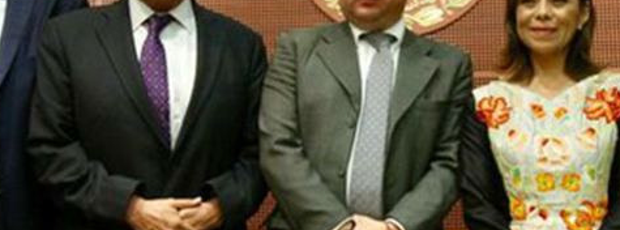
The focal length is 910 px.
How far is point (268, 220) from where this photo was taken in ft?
6.86

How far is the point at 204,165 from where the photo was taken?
6.74 feet

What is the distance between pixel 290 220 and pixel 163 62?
0.48 metres

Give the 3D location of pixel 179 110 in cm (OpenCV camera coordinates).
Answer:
(-29, -1, 209)

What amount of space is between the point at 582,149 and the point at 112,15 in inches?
44.5

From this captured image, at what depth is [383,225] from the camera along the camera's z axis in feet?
6.20

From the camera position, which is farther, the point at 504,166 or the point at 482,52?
the point at 482,52

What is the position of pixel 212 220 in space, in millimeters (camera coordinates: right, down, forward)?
(-208, 225, 1987)

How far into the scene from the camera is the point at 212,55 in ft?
7.00

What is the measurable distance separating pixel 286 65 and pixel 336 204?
38 cm

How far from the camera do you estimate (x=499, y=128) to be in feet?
6.61

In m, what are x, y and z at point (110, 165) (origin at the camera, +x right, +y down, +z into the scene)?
(-0.44, 0.11, 2.05)

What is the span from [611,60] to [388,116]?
2.13 metres

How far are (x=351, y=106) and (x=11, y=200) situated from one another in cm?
78

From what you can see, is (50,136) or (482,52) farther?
(482,52)

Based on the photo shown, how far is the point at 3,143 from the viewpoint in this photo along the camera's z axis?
6.97ft

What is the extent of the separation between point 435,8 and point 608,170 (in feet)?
6.63

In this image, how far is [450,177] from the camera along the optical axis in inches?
79.1

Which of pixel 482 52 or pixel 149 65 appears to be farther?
pixel 482 52

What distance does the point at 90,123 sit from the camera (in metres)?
2.07

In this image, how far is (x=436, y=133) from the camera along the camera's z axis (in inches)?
80.9
